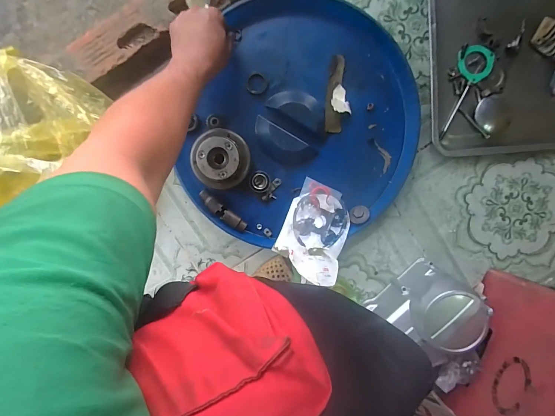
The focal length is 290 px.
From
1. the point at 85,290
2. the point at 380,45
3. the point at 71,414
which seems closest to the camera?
the point at 71,414

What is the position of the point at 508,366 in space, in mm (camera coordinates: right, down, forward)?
(375, 257, 475)

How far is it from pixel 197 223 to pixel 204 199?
0.060m

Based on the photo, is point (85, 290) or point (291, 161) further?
point (291, 161)

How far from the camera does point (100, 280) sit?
0.142m

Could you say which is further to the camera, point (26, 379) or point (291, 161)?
point (291, 161)

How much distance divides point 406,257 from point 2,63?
769 mm

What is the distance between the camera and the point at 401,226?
1.913ft

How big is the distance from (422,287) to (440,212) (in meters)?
0.158

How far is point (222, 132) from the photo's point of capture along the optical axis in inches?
20.65

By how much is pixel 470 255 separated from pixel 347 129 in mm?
356

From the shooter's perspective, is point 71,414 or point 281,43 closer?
point 71,414

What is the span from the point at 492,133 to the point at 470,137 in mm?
39

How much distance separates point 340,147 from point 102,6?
0.498 metres

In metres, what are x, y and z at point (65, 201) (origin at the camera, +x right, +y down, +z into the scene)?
(-0.127, -0.004, 0.175)

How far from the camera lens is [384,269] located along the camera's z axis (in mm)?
592

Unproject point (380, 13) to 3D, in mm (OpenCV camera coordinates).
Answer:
(191, -360, 542)

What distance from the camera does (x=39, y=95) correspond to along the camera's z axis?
0.467 meters

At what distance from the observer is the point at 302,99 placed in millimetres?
551

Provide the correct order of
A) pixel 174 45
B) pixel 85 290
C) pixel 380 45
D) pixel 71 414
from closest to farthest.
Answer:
pixel 71 414
pixel 85 290
pixel 174 45
pixel 380 45

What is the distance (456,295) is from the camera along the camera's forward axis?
1.556 feet

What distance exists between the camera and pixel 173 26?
0.441m

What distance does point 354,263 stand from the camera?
58.7cm
